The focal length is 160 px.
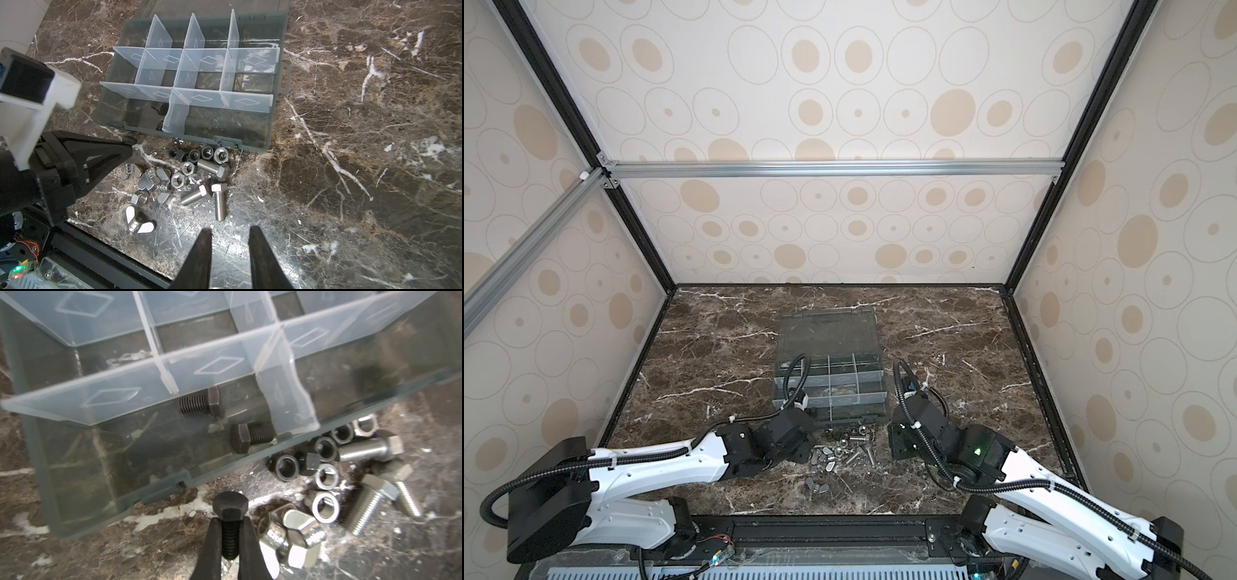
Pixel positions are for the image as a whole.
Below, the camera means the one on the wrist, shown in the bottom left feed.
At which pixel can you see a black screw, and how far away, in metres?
(230,506), 0.086 metres

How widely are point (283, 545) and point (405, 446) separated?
0.158 metres

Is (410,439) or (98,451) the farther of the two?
(410,439)

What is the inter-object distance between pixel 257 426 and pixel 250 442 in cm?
1.4

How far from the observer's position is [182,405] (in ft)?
0.413

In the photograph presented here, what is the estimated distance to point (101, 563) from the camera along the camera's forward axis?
0.123m

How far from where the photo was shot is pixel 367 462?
0.156m

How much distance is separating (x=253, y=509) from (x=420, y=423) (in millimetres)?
194

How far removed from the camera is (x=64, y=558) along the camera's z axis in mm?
121

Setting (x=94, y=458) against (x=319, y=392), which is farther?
(x=319, y=392)

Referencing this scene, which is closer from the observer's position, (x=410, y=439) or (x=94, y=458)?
(x=94, y=458)

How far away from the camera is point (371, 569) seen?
14.6 cm

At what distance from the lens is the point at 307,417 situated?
0.313ft

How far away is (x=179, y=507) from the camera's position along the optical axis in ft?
0.437

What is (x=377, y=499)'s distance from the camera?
0.440 ft

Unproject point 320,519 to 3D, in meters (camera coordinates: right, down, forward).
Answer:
(0.074, 0.064, 0.133)

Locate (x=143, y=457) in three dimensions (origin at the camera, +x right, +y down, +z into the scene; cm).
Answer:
(-7.1, 1.7, 13.3)

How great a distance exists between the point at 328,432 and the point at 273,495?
0.236 feet
